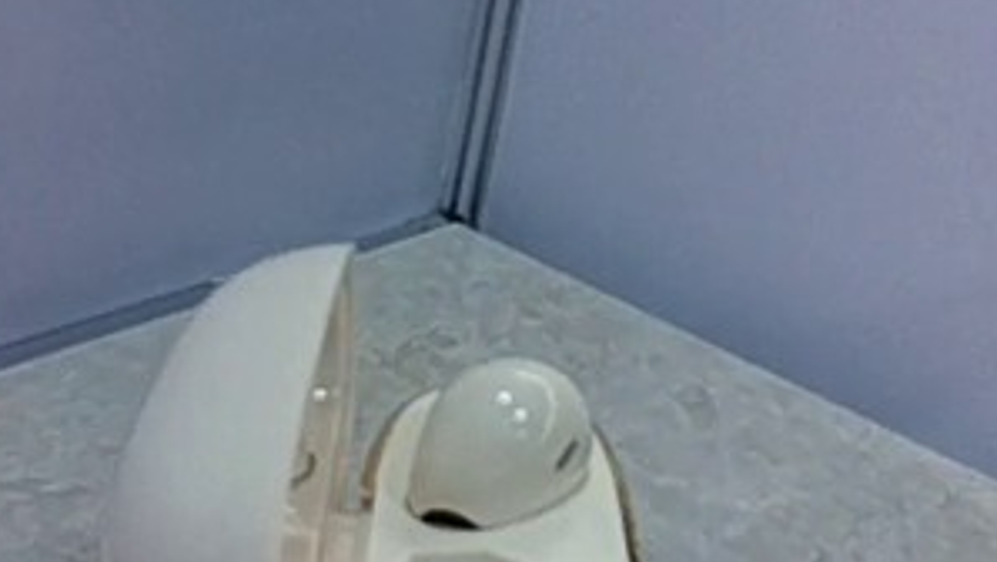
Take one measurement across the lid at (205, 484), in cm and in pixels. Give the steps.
Actual size: about 1.6 cm
Endpoints: (123, 470), (334, 507)
Apparent size = sqrt((334 - 123)^2 + (507 - 470)^2) = 214 px
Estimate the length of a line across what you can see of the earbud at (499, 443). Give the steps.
Actual size: about 1.4 cm
Endpoints: (419, 443), (590, 443)
Apparent size = 590 - 419 = 171 px
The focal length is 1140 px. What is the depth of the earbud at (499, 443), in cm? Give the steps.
Distance = focal length * actual size / apparent size = 1140 * 1.4 / 171 = 9.3 cm
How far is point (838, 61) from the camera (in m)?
0.85
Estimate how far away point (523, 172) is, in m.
1.06
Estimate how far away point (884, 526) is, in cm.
69.2
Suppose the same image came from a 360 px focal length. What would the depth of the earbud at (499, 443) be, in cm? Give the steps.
Distance = focal length * actual size / apparent size = 360 * 1.4 / 171 = 2.9 cm
